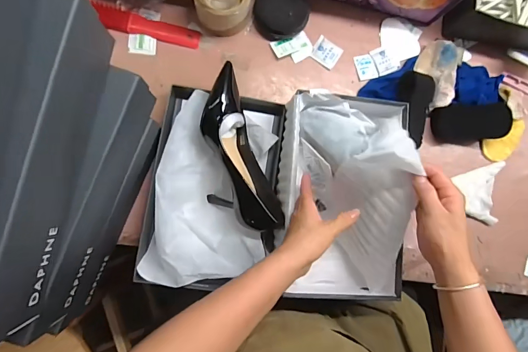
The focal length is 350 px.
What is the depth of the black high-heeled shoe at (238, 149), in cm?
54.6
